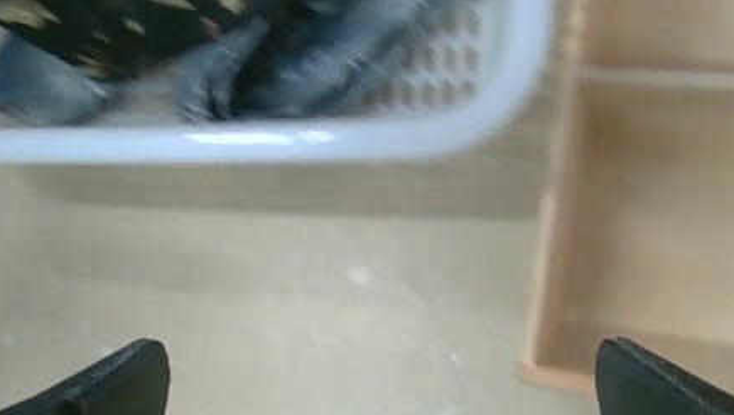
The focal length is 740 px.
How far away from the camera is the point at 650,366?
11.9 cm

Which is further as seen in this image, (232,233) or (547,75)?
(232,233)

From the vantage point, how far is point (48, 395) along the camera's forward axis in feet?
0.36

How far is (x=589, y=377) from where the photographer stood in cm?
25.2

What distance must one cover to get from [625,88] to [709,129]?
0.05 m

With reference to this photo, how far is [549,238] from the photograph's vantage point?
262mm

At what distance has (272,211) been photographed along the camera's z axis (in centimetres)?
36.5

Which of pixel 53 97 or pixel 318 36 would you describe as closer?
pixel 318 36

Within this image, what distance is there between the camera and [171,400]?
0.37m

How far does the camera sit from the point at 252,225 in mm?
368

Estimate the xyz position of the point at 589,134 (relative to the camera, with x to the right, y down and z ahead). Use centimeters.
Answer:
(9.3, -3.0, 30.9)

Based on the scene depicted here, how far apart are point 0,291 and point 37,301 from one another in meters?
0.03

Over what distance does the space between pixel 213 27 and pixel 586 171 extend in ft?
0.56

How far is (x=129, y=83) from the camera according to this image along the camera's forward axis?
0.39m

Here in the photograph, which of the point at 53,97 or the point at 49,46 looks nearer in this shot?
the point at 49,46

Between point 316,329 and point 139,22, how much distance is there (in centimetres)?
16.0

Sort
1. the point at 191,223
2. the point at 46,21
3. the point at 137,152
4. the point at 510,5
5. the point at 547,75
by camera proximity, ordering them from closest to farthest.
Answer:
the point at 510,5 → the point at 137,152 → the point at 547,75 → the point at 46,21 → the point at 191,223

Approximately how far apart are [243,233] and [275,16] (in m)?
0.11

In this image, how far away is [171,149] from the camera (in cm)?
26.3

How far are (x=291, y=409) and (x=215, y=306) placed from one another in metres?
0.07

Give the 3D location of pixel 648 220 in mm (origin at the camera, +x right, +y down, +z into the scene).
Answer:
(114, 5, 294)

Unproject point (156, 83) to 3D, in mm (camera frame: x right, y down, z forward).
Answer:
(-110, -64, 394)

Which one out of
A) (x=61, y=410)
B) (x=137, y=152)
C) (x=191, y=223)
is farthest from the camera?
(x=191, y=223)
